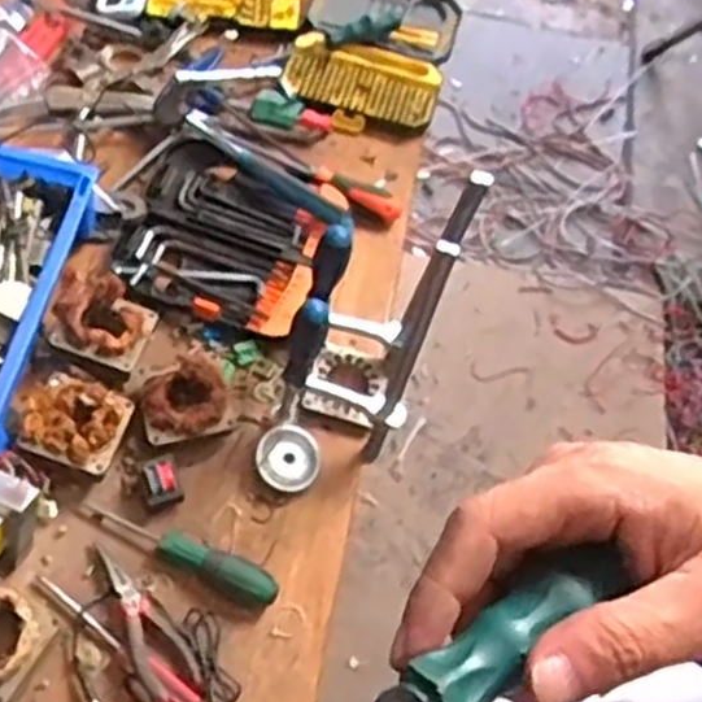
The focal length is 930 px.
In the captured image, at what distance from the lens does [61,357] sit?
88.4cm

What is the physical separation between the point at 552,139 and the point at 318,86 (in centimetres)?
126.2

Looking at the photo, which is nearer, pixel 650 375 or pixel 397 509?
pixel 397 509

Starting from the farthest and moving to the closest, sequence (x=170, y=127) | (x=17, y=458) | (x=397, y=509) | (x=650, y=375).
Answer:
(x=650, y=375), (x=397, y=509), (x=170, y=127), (x=17, y=458)

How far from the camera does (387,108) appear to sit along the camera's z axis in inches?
44.93

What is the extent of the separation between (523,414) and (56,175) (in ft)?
3.71

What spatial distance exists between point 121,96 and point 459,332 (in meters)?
0.99

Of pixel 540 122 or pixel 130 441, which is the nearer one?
pixel 130 441

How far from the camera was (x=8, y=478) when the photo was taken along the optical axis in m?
0.79

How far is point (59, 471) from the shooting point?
850 millimetres

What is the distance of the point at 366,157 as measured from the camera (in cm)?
111.5

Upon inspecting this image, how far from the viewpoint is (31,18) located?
1083 mm

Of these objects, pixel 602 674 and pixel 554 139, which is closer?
pixel 602 674

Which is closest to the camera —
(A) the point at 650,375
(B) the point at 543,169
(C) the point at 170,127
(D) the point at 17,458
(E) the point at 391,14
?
(D) the point at 17,458

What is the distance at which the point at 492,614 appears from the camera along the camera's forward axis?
262 millimetres

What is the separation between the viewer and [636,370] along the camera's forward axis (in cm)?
188.7

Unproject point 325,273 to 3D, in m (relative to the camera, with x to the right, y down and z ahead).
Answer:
(-0.023, -0.070, 0.833)

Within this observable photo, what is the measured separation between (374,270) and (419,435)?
76.6 centimetres

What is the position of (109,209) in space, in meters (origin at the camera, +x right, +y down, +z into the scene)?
(-0.251, -0.147, 0.953)

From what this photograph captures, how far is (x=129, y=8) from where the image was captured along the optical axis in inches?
44.72

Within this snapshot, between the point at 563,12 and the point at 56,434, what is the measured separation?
2278 millimetres

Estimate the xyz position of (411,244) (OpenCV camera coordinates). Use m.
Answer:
(0.132, -0.231, 2.018)

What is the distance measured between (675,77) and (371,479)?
4.932ft
